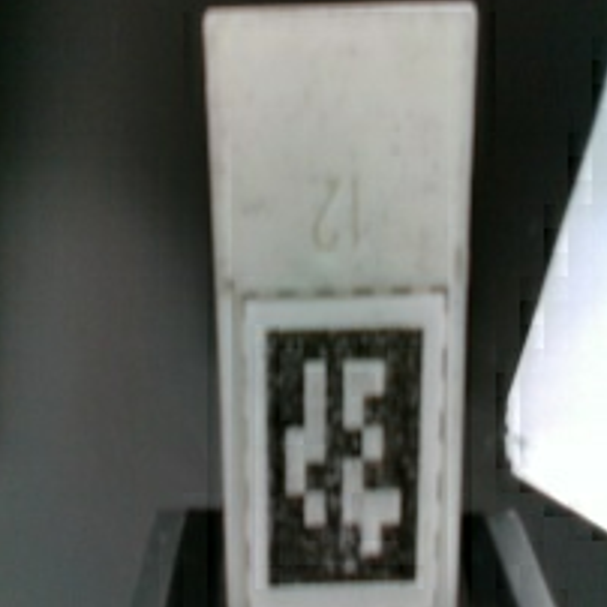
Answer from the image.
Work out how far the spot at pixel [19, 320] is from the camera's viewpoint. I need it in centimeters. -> 11
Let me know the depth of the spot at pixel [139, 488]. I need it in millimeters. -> 114
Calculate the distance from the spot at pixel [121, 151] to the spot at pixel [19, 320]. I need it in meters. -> 0.03
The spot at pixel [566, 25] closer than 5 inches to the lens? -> yes
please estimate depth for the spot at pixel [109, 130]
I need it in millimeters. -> 97
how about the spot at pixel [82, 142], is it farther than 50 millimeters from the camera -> yes
